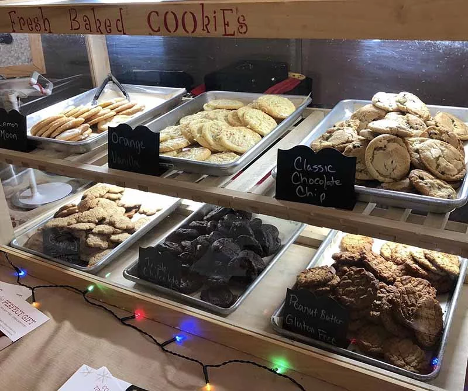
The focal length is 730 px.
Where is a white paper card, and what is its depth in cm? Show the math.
Pixel: (91, 380)
Edge pixels: (58, 388), (116, 380)
Apparent size = sqrt((116 - 58)^2 + (388 - 380)^2) = 59 px
Physical size: about 11.4 cm
Depth = focal length * physical size / apparent size = 730 * 11.4 / 59 = 141.1 cm
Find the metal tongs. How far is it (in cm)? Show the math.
Pixel: (105, 84)
Edge pixels: (94, 94), (121, 85)
Apparent size = sqrt((121 - 94)^2 + (94 - 85)^2) = 28 px
Physical size: about 7.3 cm
Depth = focal length * physical size / apparent size = 730 * 7.3 / 28 = 190.3 cm
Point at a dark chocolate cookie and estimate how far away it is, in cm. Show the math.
Pixel: (219, 296)
Edge pixels: (200, 294), (236, 298)
Apparent size = sqrt((236 - 200)^2 + (298 - 294)^2) = 36 px
Physical size: about 7.5 cm
Depth = focal length * physical size / apparent size = 730 * 7.5 / 36 = 152.1 cm
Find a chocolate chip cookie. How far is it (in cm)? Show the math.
Pixel: (387, 158)
Edge pixels: (379, 135), (396, 180)
Apparent size = sqrt((396 - 379)^2 + (180 - 135)^2) = 48 px
Physical size: about 8.1 cm
Depth = focal length * physical size / apparent size = 730 * 8.1 / 48 = 123.2 cm
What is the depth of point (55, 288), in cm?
167.6
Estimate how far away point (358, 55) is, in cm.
146.5
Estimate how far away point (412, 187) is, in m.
1.229
